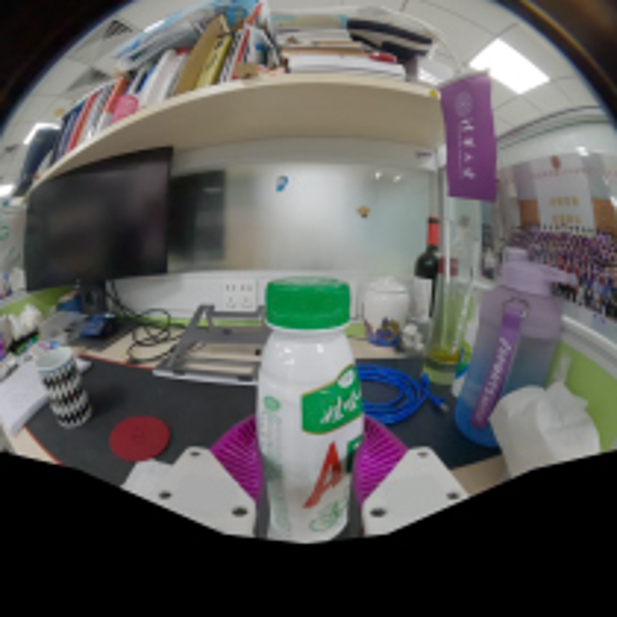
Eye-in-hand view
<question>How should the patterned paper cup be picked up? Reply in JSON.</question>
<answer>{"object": "patterned paper cup", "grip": "gentle, around the sides", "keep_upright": true, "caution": "avoid crushing it or spilling any contents"}</answer>
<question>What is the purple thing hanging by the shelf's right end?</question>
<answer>It is a small purple flag with white writing on it.</answer>
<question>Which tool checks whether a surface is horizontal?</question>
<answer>A spirit level</answer>
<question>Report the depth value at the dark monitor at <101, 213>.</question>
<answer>Roughly 44.0 centimeters</answer>
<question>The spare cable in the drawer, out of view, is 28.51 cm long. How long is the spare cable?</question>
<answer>28.51 cm</answer>
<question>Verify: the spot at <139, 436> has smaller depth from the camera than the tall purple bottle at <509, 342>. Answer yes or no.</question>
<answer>No</answer>
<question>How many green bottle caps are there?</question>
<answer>There is one green bottle cap.</answer>
